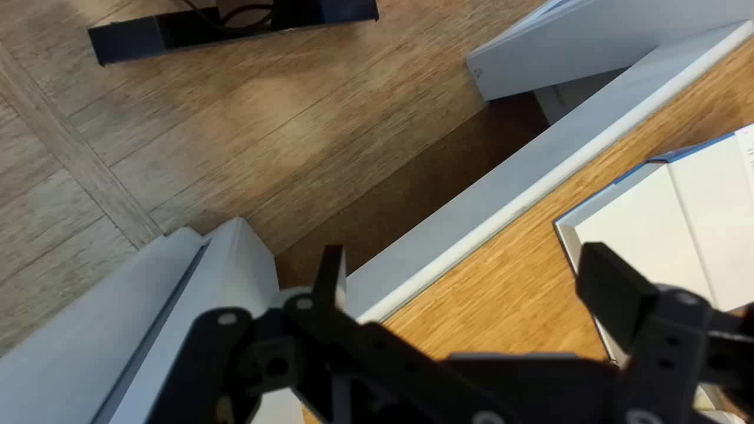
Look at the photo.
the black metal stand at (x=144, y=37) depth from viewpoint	36.9 in
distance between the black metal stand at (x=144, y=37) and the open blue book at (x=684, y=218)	41.3 in
